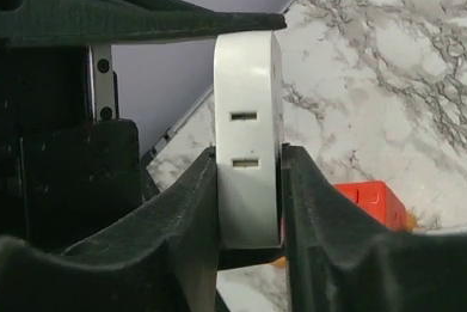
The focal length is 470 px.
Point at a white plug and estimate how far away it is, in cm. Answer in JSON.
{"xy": [249, 57], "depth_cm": 13.0}
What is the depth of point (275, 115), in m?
0.133
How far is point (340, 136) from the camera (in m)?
0.540
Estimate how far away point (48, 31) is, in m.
0.132
